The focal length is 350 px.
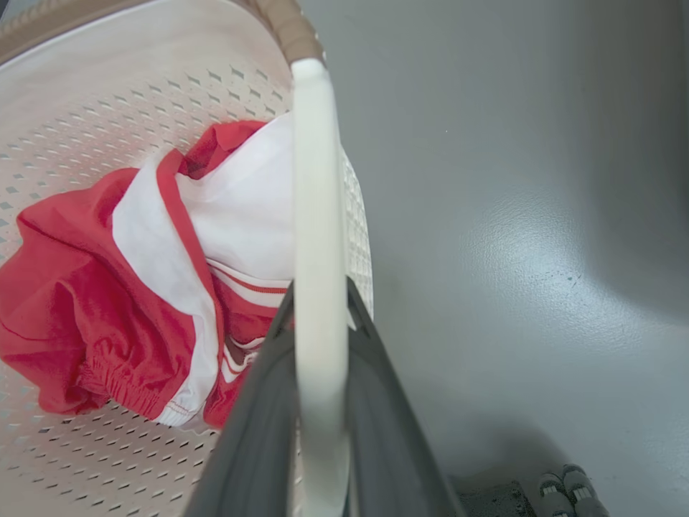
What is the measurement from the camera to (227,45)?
0.138 m

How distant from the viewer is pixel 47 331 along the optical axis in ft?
0.557

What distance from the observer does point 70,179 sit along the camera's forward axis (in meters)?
0.194

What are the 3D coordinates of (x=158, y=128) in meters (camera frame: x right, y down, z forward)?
(-0.099, -0.071, 0.178)

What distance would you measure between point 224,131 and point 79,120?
0.078 m

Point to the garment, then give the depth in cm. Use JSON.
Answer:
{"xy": [87, 316], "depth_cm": 16.4}

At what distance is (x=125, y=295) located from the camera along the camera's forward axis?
17.5 centimetres

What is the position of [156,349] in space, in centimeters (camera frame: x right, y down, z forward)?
(-9.7, 4.7, 17.2)

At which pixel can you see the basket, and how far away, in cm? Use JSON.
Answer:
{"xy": [65, 92], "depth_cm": 15.2}

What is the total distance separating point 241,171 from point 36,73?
101 mm

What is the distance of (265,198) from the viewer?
6.61 inches

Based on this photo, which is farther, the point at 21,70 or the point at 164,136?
the point at 164,136

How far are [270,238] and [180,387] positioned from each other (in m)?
0.089

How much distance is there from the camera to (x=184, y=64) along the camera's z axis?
14.8 centimetres

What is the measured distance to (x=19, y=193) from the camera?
185 millimetres

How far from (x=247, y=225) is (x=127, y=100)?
8.8 centimetres

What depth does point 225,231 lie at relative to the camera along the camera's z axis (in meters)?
0.167
